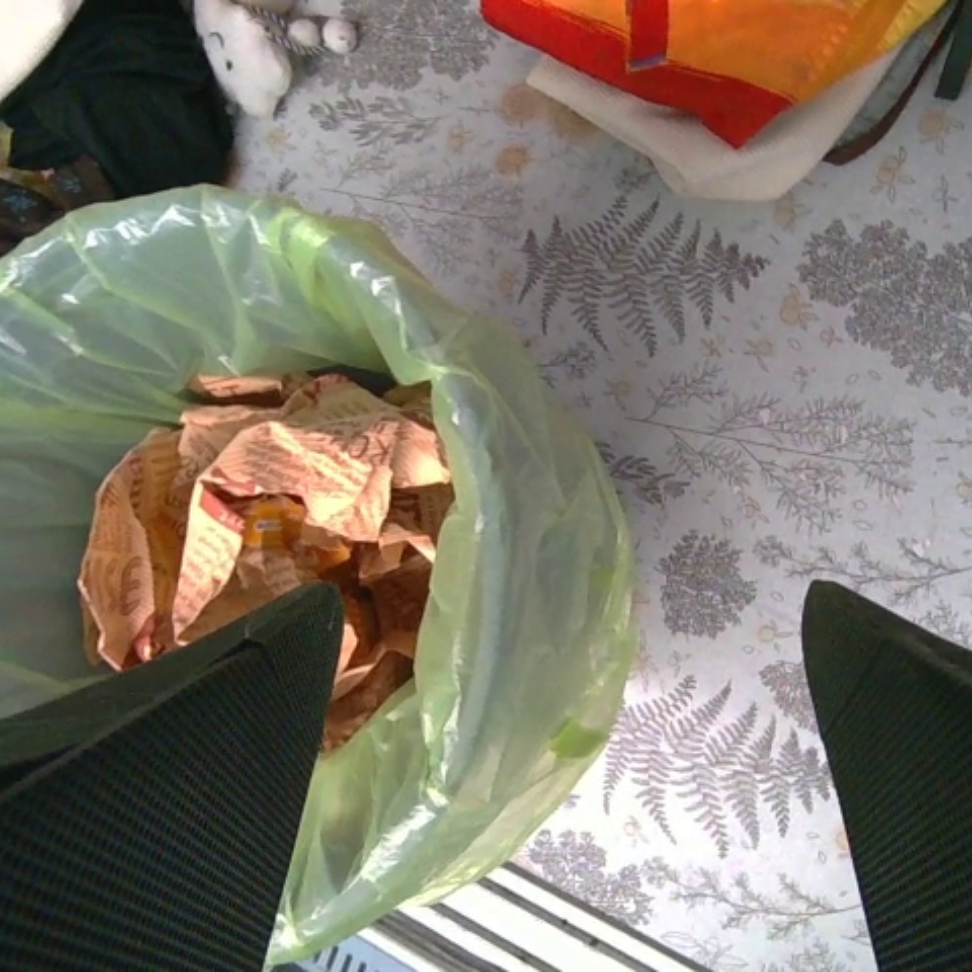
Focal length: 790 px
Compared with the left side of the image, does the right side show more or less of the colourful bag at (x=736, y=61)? more
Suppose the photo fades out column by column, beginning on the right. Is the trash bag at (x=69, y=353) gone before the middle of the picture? no
